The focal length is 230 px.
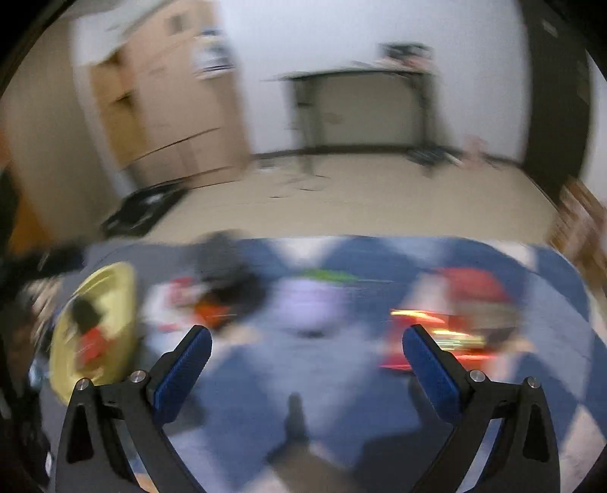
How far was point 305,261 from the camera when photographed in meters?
0.317

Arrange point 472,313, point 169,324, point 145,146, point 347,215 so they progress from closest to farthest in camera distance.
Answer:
point 472,313 → point 169,324 → point 347,215 → point 145,146

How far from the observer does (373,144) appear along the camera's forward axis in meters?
1.598

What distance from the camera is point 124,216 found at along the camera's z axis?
4.727ft

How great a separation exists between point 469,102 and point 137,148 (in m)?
2.694

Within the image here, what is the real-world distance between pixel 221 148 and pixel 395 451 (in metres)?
1.758

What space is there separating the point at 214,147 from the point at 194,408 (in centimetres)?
166.0

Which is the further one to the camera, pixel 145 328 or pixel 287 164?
pixel 287 164

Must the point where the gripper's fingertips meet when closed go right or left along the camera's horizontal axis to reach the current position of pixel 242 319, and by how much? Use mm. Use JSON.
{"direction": "left", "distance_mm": 78}

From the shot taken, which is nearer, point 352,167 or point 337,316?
point 337,316

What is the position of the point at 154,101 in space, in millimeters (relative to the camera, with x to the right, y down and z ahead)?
(-1110, -1164, 1172)

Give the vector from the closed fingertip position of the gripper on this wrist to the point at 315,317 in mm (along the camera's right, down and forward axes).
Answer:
(7, 20, 102)

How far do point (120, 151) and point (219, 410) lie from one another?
2201 millimetres

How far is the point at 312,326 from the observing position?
232mm

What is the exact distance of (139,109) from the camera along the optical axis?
1.218 m

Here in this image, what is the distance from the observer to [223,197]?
1545 millimetres

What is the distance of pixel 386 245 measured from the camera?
1.010 feet

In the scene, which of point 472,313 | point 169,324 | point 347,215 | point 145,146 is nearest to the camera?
point 472,313

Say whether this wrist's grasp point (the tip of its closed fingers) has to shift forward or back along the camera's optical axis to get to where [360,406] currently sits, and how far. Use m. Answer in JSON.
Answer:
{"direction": "forward", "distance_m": 0.054}

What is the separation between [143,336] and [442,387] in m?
0.368

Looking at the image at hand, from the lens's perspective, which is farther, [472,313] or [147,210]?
[147,210]

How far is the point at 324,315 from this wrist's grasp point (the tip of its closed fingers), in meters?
0.112

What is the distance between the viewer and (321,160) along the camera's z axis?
1.683m

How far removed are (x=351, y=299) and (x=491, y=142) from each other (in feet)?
6.427

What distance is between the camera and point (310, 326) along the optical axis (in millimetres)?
230

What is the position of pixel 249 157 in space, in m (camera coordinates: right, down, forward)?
(-0.482, -0.854, 1.812)

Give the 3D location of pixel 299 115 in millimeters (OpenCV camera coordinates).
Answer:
(-56, -1035, 1473)
